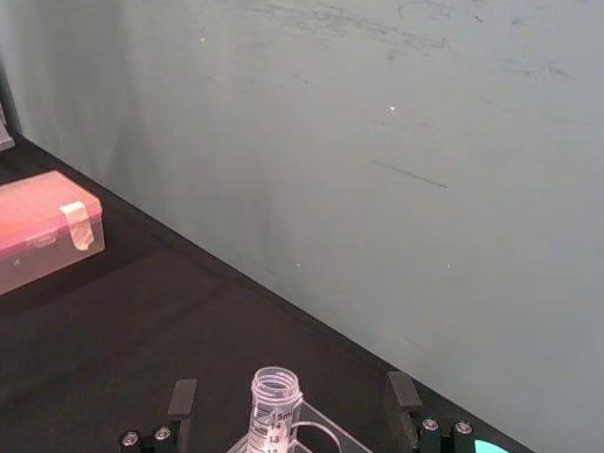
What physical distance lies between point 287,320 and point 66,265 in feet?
0.673

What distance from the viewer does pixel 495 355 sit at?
2.307ft

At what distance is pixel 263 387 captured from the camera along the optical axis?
0.178 meters

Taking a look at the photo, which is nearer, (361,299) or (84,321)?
(84,321)

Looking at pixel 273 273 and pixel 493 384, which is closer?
pixel 493 384

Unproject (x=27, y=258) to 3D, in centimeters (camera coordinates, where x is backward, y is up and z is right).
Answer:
(-36.5, -2.7, -22.7)

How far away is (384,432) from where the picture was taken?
306 mm

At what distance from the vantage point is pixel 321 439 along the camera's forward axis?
0.922 feet

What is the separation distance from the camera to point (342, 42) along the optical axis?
0.654m

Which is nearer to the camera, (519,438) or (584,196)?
(584,196)

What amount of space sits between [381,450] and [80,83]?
3.753 feet

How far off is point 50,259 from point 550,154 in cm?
54.3

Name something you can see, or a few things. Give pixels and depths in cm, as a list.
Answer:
- test tube [273, 426]: 17.6 cm

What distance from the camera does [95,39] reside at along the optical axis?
1.007 meters

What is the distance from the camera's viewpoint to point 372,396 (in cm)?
32.8

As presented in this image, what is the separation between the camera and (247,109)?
31.93 inches

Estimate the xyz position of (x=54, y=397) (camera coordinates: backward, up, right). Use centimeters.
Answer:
(-30.1, -11.7, -16.9)

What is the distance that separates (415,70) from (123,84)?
2.263ft
